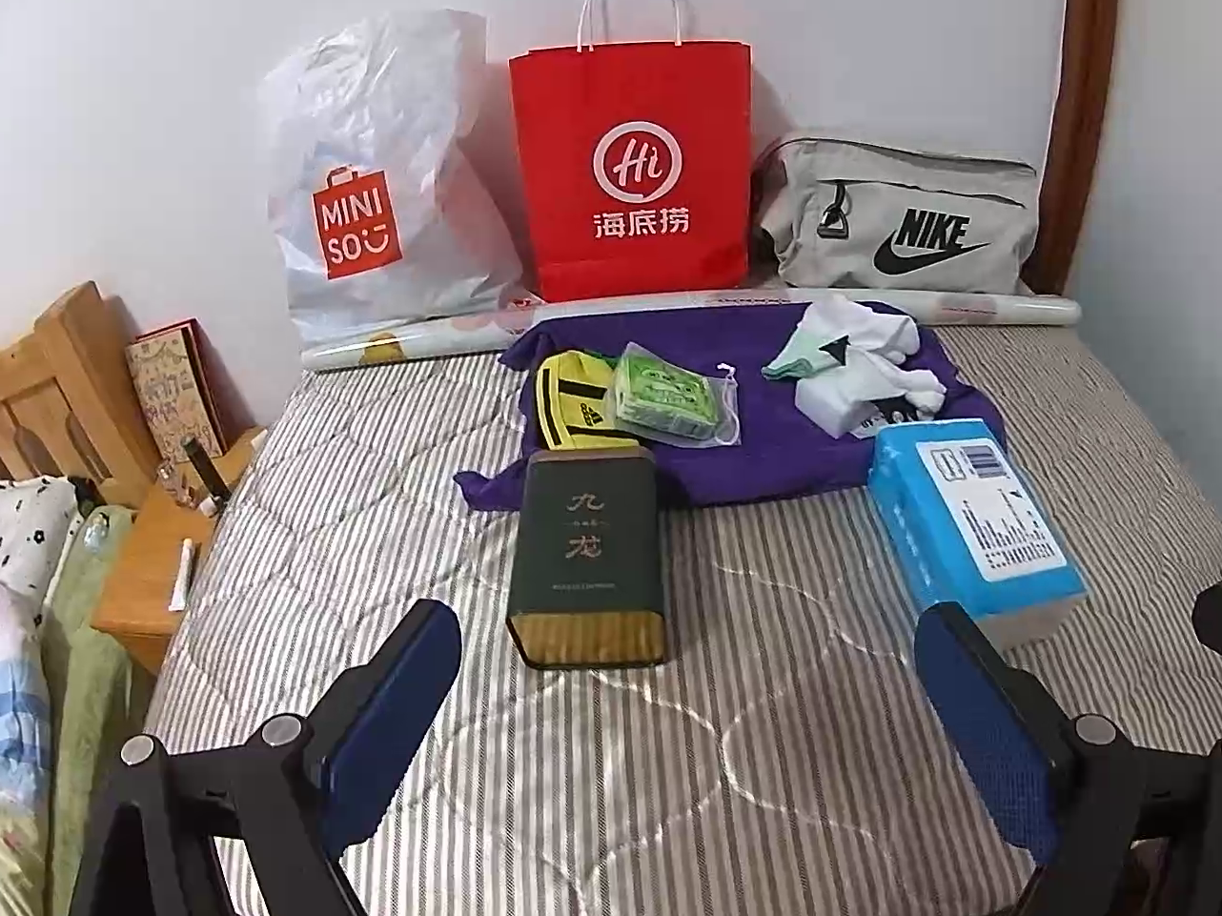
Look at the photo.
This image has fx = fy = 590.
Input: If this photo were printed on thin paper and viewed from the back against a light, which side would the grey Nike pouch be on, left or right? Return JSON.
Output: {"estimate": "left"}
Input: If the gripper is at the image centre, which way, left or right, must it move in the image to get away from the paper roll? Return JSON.
Output: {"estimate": "left"}
Input: Should the camera swing left or right to bring the grey Nike pouch toward the centre of the view? Return JSON.
Output: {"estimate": "right"}
Input: If the photo were mistakenly rotated 180 degrees and then flipped left-to-right, which side of centre would the blue tissue pack be on, left or right? Return JSON.
Output: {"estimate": "right"}
Input: Suppose the image were accidentally flipped left-to-right. On which side of centre would the blue tissue pack then be, right or left? Return JSON.
Output: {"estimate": "left"}
